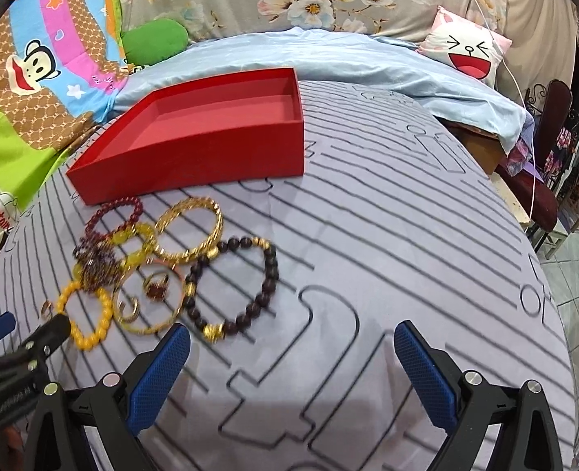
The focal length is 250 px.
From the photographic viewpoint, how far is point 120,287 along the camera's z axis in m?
0.15

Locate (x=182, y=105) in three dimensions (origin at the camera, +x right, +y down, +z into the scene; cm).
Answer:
(-17.9, -22.2, 35.8)

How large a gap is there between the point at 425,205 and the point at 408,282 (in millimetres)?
79

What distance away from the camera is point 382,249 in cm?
15.7

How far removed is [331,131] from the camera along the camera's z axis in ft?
0.87

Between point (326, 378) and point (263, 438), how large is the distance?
4.3cm

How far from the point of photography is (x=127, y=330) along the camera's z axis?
5.04 inches

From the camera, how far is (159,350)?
0.266ft

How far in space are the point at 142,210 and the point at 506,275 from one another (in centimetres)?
30.3

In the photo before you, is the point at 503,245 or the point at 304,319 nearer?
the point at 304,319

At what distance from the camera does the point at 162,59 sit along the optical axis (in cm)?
83.8

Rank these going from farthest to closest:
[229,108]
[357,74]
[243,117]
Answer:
[357,74]
[229,108]
[243,117]

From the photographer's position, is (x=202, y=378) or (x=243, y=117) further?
(x=243, y=117)

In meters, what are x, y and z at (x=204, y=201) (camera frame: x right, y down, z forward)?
(-0.067, -0.028, 0.192)

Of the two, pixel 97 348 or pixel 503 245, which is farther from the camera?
pixel 503 245

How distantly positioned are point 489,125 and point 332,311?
0.64 meters

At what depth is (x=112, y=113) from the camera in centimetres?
48.9

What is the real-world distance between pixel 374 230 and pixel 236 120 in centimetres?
23.5

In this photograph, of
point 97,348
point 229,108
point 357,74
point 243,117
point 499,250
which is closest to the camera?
point 97,348

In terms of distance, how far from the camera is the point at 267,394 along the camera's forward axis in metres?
0.10

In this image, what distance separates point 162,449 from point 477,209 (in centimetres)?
28.4

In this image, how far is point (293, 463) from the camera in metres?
0.08

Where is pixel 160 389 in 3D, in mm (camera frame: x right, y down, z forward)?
(-49, 56, 72)
